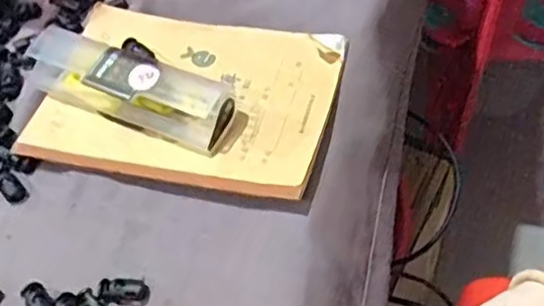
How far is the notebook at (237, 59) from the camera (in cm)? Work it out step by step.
Endpoints: (41, 99), (321, 146)
Real span ≈ 20.4 cm
Apparent span = √((321 - 41)² + (146 - 99)²) = 284 px
Focal length ≈ 630 px
Distance from the camera = focal length × real span / apparent span = 630 × 20.4 / 284 = 45.3 cm
